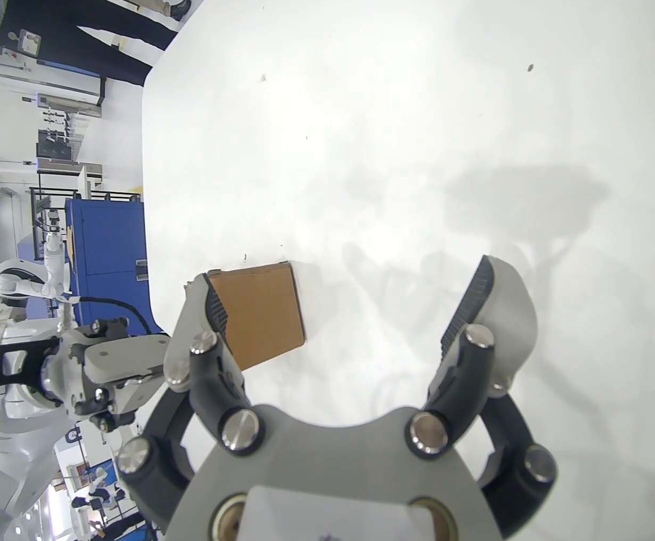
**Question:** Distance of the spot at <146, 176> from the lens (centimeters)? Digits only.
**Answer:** 60.6

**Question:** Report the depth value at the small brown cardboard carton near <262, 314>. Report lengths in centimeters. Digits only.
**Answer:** 23.0

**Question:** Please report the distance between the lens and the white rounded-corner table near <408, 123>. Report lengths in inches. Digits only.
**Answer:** 6.6

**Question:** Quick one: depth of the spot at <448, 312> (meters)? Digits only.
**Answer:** 0.166

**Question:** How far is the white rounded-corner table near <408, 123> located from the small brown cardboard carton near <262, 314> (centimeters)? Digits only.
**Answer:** 19.0

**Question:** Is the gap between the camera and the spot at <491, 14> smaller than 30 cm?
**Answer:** Yep

